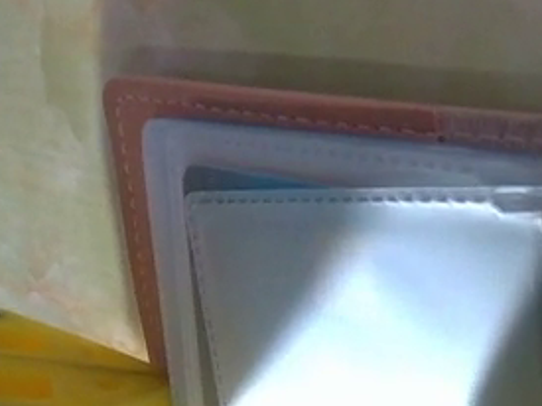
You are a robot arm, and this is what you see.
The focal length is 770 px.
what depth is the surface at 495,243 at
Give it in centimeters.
8.0

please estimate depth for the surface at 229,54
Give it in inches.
4.4

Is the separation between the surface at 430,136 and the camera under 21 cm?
yep

